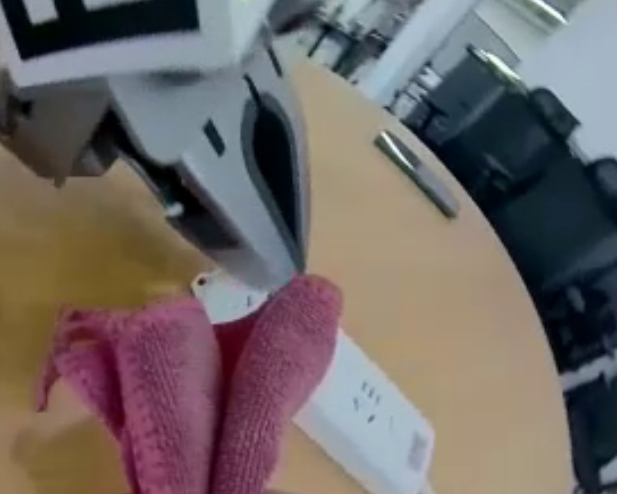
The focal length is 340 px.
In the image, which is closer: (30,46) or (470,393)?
(30,46)

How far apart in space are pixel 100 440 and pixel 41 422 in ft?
0.097

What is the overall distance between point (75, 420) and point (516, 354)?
1.769 feet

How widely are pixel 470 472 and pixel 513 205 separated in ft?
5.646

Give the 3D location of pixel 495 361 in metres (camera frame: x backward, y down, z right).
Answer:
(-0.410, 0.131, 0.238)

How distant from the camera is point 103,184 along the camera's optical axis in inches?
8.24

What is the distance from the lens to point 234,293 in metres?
0.206

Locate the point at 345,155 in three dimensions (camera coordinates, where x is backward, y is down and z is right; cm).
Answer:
(-45.3, -11.6, 4.9)

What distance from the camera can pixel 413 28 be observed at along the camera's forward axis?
259.5 cm

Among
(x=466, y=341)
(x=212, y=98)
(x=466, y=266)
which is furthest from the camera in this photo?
(x=466, y=266)

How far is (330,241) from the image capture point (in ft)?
1.039

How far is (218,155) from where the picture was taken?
12.3 centimetres

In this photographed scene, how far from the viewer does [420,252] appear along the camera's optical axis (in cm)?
42.1

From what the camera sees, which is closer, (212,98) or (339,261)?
(212,98)

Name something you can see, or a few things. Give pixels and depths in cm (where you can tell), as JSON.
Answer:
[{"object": "cloth", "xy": [221, 384]}, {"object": "strip", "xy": [366, 404], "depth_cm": 19.3}]

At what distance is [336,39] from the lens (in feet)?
9.048

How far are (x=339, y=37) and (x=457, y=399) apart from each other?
9.863 ft

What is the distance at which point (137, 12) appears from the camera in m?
0.079
